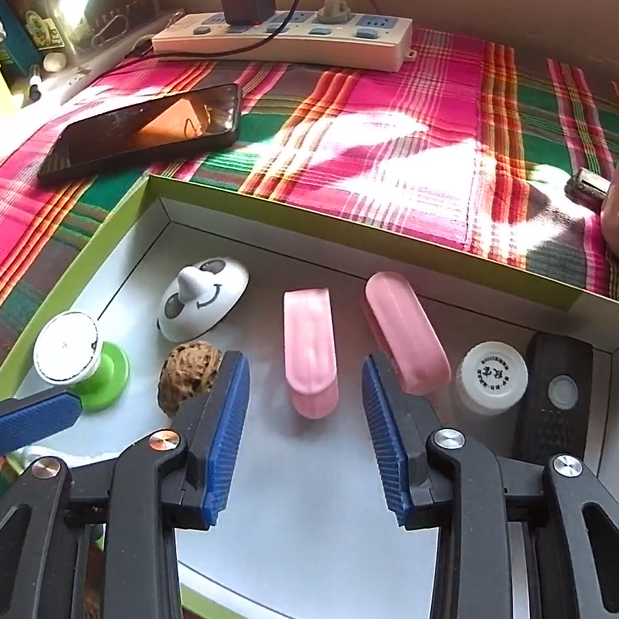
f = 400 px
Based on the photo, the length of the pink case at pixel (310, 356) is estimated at 0.049 m.
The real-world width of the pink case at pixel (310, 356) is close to 0.018 m.
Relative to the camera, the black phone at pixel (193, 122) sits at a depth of 0.260 m.
